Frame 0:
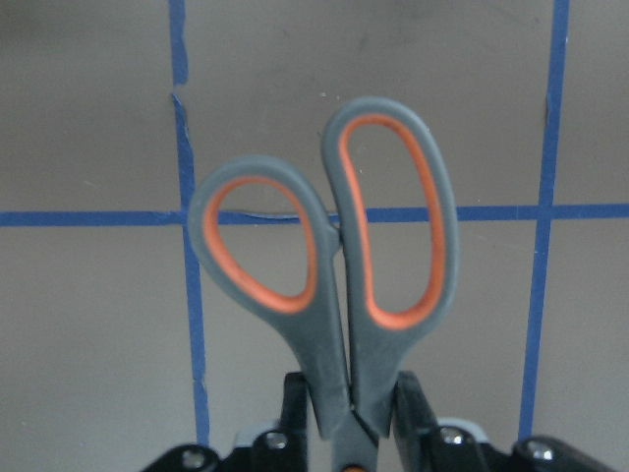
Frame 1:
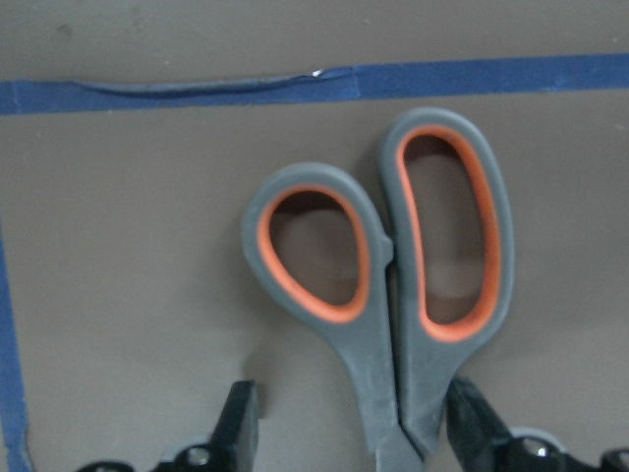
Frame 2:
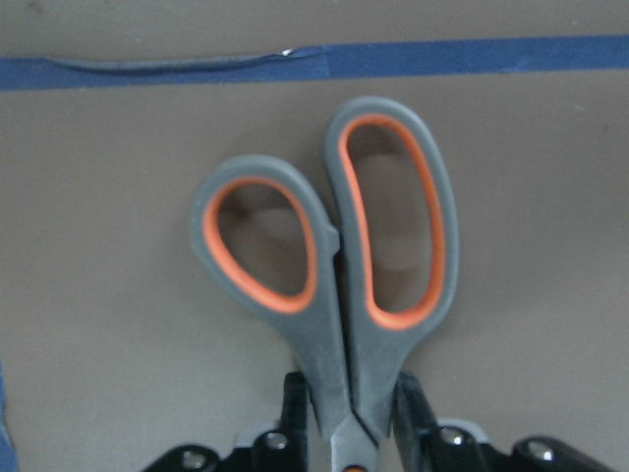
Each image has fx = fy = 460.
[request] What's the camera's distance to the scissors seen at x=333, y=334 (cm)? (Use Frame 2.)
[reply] The depth of the scissors seen at x=333, y=334 is 13.7 cm.
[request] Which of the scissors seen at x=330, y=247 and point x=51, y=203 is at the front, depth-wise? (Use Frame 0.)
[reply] Between point x=51, y=203 and the scissors seen at x=330, y=247, the nearer to the camera turns out to be the scissors seen at x=330, y=247.
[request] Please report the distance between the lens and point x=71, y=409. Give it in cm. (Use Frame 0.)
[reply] Point x=71, y=409 sits 33.2 cm from the camera.
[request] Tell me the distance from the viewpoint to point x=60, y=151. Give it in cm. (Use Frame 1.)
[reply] The range from the camera to point x=60, y=151 is 14.3 cm.
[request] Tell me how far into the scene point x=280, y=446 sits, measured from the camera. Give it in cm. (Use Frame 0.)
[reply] The distance between the lens and point x=280, y=446 is 11.1 cm.
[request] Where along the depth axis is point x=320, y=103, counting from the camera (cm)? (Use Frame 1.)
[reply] Measured from the camera, point x=320, y=103 is 13.9 cm away.
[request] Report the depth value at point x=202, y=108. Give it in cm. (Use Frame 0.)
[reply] In camera coordinates, point x=202, y=108 has a depth of 29.3 cm.
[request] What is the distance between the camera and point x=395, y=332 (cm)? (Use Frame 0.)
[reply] Measured from the camera, point x=395, y=332 is 14.5 cm away.
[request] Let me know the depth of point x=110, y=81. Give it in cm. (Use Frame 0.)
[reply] The camera is separated from point x=110, y=81 by 28.8 cm.
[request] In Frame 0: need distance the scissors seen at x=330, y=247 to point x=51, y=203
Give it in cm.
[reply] The distance of the scissors seen at x=330, y=247 from point x=51, y=203 is about 24.3 cm.
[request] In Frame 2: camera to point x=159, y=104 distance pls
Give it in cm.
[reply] Looking through the camera, point x=159, y=104 is about 14.3 cm away.
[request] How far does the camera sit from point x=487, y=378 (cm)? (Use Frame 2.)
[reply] From the lens, point x=487, y=378 is about 16.2 cm away.
